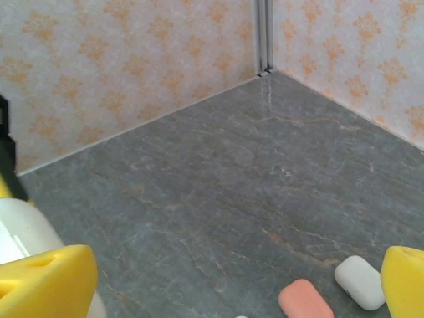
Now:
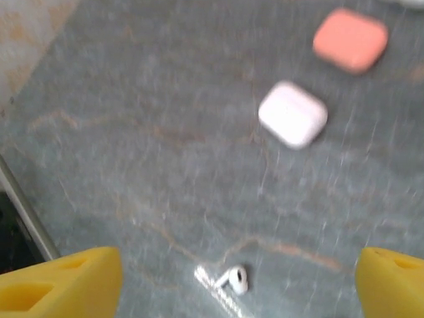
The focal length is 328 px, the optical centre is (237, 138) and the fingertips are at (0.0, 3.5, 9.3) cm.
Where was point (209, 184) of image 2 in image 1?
out of view
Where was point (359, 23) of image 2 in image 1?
[316, 298]
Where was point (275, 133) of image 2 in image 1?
out of view
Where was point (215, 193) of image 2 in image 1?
out of view
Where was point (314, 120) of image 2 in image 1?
out of view
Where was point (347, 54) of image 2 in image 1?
out of view
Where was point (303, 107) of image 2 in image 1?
out of view
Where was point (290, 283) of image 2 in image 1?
out of view
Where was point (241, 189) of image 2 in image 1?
out of view
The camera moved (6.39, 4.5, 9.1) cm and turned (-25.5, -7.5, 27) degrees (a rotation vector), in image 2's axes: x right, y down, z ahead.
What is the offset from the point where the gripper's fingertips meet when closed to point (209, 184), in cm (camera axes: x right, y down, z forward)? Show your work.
Match in image 1: out of view, so can't triangulate
Depth ≈ 32.0 cm
Right of the camera = (x − centre x) × depth ÷ focal length = (209 − 237) × 32.0 ÷ 328 = -2.7 cm
Down from the camera = (y − centre y) × depth ÷ focal length = (184 − 138) × 32.0 ÷ 328 = 4.5 cm
Offset = (right, down, depth) − fingertips = (-2.7, 4.5, 32.0) − (0.0, 3.5, 9.3) = (-2.7, 1.0, 22.7) cm
If I closed now, would that point be between the fingertips? no
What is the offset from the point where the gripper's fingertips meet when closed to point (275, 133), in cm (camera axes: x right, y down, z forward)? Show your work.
Match in image 1: out of view, so can't triangulate
Depth ≈ 28.9 cm
Right of the camera = (x − centre x) × depth ÷ focal length = (275 − 237) × 28.9 ÷ 328 = 3.3 cm
Down from the camera = (y − centre y) × depth ÷ focal length = (133 − 138) × 28.9 ÷ 328 = -0.4 cm
Offset = (right, down, depth) − fingertips = (3.3, -0.4, 28.9) − (0.0, 3.5, 9.3) = (3.3, -3.9, 19.6) cm
If I closed now, would that point be between the fingertips? no
